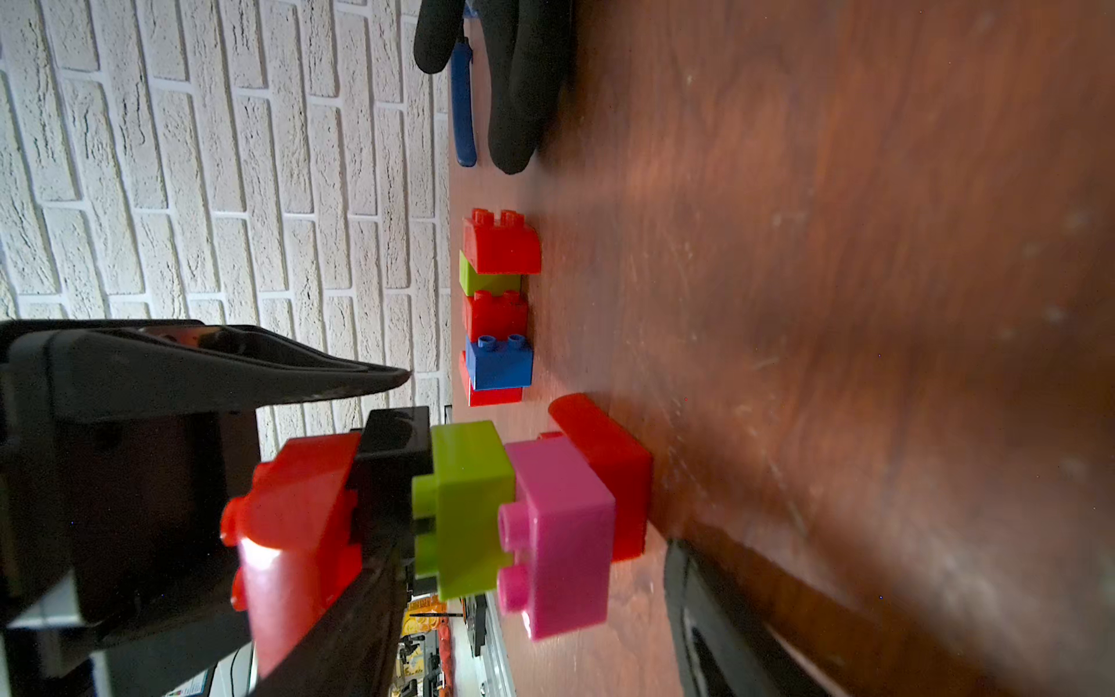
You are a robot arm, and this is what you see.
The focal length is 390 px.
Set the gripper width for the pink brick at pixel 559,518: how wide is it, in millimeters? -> 25 mm
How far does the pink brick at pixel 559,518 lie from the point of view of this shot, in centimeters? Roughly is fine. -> 8 cm
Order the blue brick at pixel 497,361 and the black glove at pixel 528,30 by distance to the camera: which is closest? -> the black glove
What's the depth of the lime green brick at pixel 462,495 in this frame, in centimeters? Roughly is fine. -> 9 cm
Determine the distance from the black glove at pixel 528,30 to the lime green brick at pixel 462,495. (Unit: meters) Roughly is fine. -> 0.14 m
